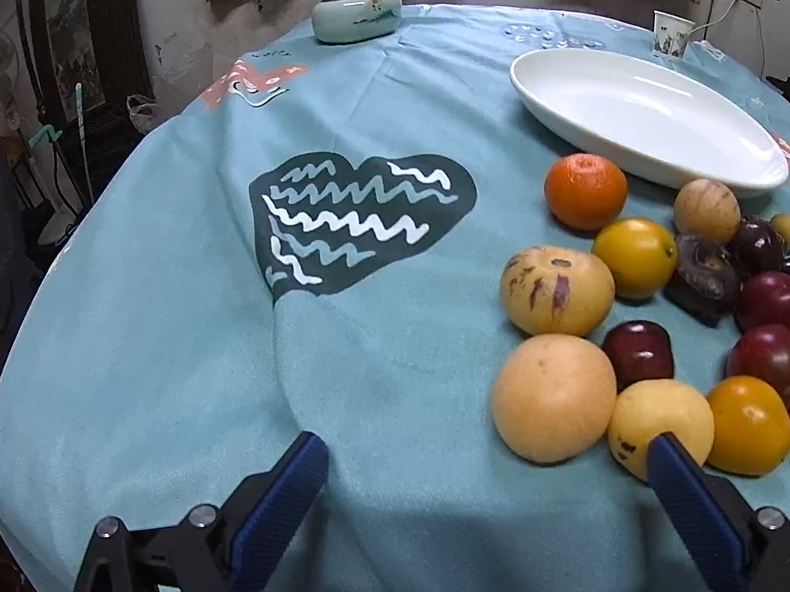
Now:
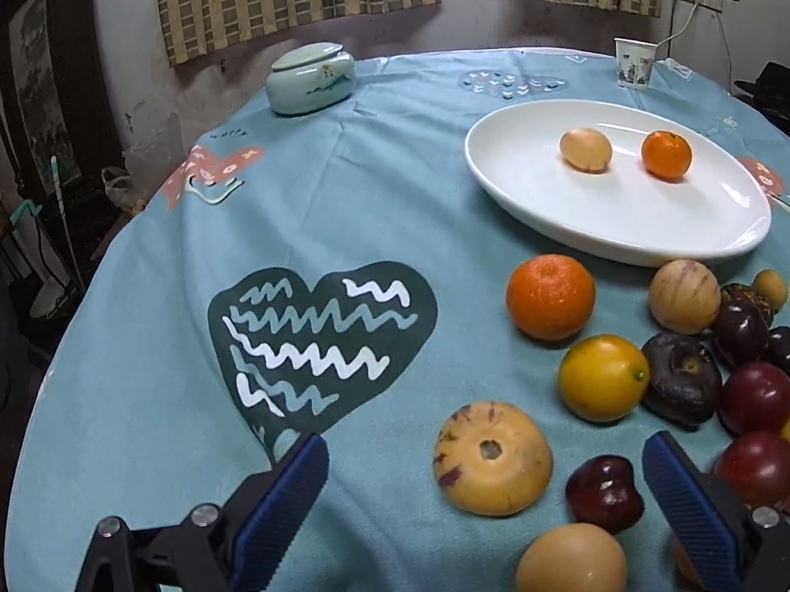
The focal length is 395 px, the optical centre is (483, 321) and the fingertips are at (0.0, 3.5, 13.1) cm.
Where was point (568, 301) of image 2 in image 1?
[604, 188]
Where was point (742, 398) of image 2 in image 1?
[758, 299]
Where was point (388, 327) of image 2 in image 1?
[430, 201]
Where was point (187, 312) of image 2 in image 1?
[220, 186]
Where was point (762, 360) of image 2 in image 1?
[777, 271]
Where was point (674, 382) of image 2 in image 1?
[698, 272]
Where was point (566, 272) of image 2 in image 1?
[603, 165]
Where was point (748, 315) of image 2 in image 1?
[766, 234]
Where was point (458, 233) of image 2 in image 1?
[498, 140]
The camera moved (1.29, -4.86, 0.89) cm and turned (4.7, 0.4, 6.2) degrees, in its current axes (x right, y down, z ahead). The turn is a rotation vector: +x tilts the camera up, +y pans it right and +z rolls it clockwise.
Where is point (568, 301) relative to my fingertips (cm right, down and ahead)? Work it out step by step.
Match in image 1: (604, 188)
Lens distortion: too large to triangulate
Estimated depth ≈ 18.5 cm
Right of the camera = (x - centre x) · depth / focal length = (568 - 483) · 18.5 / 395 = 4.0 cm
Down from the camera = (y - centre y) · depth / focal length = (301 - 321) · 18.5 / 395 = -0.9 cm
From the fingertips = (right, down, depth) - fingertips = (4.0, -0.9, 18.5) - (0.0, 3.5, 13.1) = (4.0, -4.4, 5.4) cm
Between the fingers? no
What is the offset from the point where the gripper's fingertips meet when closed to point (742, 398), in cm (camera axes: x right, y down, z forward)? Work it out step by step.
Match in image 1: (758, 299)
Lens distortion: too large to triangulate
Estimated depth ≈ 15.0 cm
Right of the camera ≈ 11.8 cm
Down from the camera ≈ 3.5 cm
From the fingertips = (right, down, depth) - fingertips = (11.8, 3.5, 15.0) - (0.0, 3.5, 13.1) = (11.8, 0.0, 1.9) cm
Between the fingers? no
